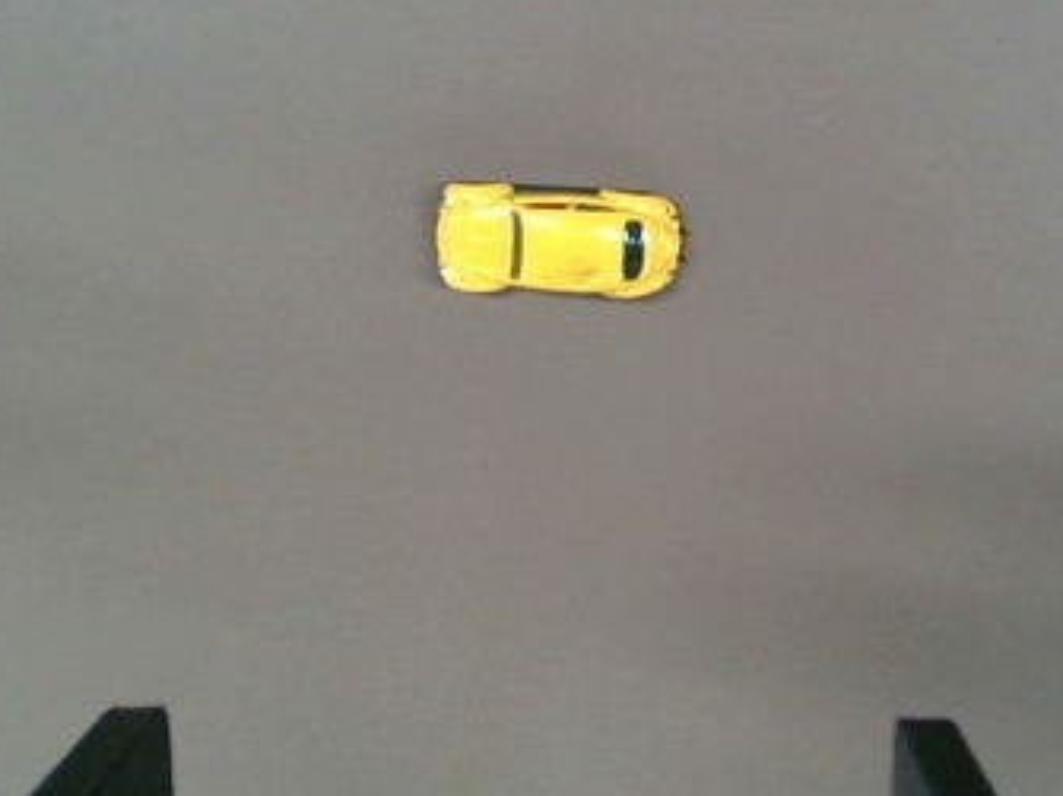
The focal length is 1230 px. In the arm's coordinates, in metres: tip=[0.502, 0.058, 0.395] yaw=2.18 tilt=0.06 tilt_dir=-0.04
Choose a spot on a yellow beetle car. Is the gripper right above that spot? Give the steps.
Yellow beetle car: at (585, 242)
Where the gripper would land: (619, 295)
Offset right in the image ≈ -0.014 m
Offset up in the image ≈ 0.025 m
Image right, in the arm's axes = (cos(yaw), sin(yaw)) = (cos(2.18), sin(2.18)) = (-0.572, 0.820)
Image up, in the arm's axes = (-sin(yaw), cos(yaw)) = (-0.820, -0.572)
Move = offset right × image right + offset up × image up = -0.014 × (-0.572, 0.820) + 0.025 × (-0.820, -0.572) = (-0.012, -0.026) m
Target = tip + move = (0.502, 0.058) + (-0.012, -0.026) = (0.490, 0.032) m
Distance to move = √((-0.012)² + (-0.026)²) = 0.029 m
Lined up (within 0.02 m)? 0.029 ≥ 0.02, so no
